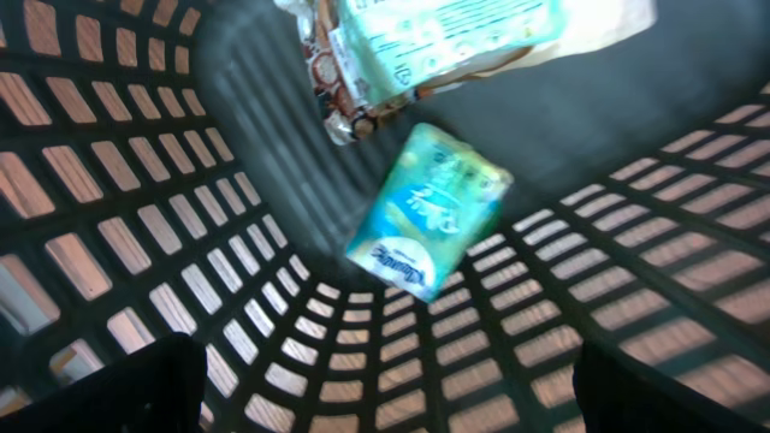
To be in line with the crinkled packet seen at (437,203), the fingertips should slide 2.4 centimetres to the right.
The crinkled packet seen at (437,203) lies ahead of the gripper tips, along the gripper axis, by 9.7 centimetres.
